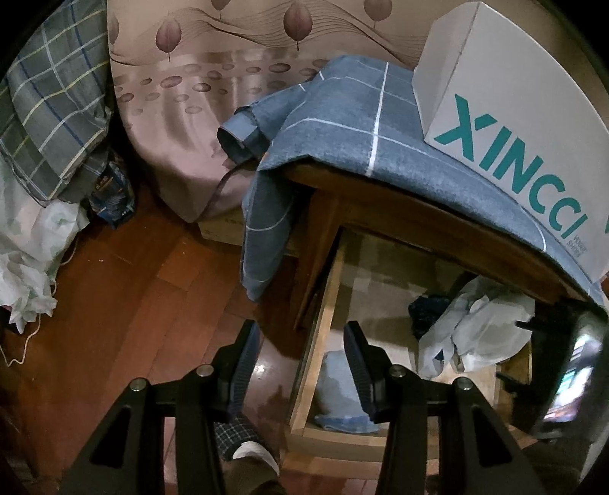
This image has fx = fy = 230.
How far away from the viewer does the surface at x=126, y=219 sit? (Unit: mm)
623 millimeters
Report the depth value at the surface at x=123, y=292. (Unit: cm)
51.3 centimeters
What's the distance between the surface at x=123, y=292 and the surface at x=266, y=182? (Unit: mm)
628 millimeters
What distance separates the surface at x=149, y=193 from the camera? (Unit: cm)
69.1 centimeters
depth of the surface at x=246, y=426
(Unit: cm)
36.4 centimeters
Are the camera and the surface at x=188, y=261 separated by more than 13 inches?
yes
